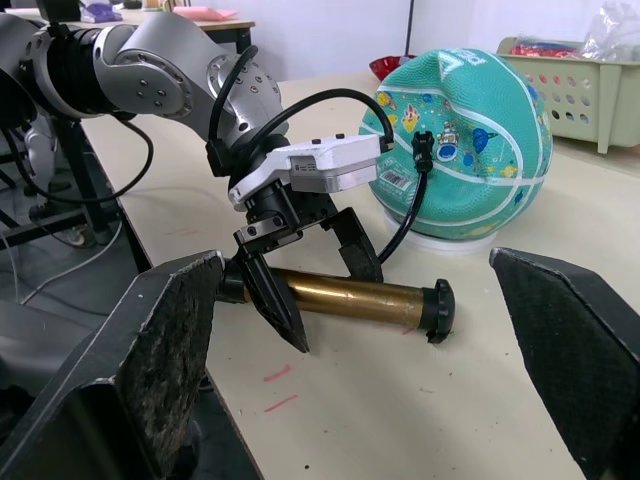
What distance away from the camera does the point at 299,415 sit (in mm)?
232

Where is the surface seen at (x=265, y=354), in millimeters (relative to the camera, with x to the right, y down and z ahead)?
(-38, 81, 269)

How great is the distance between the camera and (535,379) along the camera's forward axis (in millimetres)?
84

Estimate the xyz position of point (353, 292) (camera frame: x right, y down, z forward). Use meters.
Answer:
(0.023, 0.038, 0.267)

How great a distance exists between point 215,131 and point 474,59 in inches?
8.50

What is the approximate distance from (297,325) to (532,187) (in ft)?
0.710

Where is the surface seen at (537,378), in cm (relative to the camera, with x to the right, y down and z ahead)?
(4.7, 3.0, 8.3)

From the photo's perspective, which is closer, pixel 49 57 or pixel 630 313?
pixel 630 313

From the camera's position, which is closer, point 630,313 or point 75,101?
point 630,313

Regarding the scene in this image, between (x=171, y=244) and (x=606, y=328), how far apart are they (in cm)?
36.5

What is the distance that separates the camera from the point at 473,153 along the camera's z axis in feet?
1.022

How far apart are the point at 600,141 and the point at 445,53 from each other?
1.063 feet

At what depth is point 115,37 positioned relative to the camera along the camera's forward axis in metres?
0.254

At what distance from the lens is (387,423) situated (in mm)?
226

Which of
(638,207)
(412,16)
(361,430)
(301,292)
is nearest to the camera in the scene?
(361,430)

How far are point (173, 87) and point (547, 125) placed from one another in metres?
0.284

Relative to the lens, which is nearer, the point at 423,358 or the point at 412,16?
the point at 423,358

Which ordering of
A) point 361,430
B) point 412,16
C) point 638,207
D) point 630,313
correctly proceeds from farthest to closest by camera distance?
point 412,16 → point 638,207 → point 361,430 → point 630,313

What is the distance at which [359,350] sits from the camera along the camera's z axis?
0.271 meters

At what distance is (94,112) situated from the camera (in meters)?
0.290

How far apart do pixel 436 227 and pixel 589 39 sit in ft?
1.546

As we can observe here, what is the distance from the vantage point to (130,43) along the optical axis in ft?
0.804

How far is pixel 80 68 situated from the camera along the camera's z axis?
0.265 m
